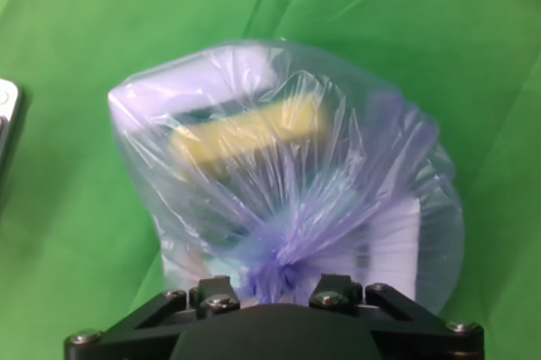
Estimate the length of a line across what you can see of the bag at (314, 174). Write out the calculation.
True size ~ 19.5 cm
Endpoints: (128, 169), (450, 179)
Apparent size = sqrt((450 - 128)**2 + (179 - 169)**2) = 322 px
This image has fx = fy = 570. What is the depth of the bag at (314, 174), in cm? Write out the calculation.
Depth = focal length * true size / apparent size = 570 * 19.5 / 322 = 34.5 cm
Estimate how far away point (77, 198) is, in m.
0.42
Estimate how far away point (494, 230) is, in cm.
42.5
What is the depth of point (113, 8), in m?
0.42
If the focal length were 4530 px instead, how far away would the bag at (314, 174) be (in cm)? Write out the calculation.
Depth = focal length * true size / apparent size = 4530 * 19.5 / 322 = 274.3 cm
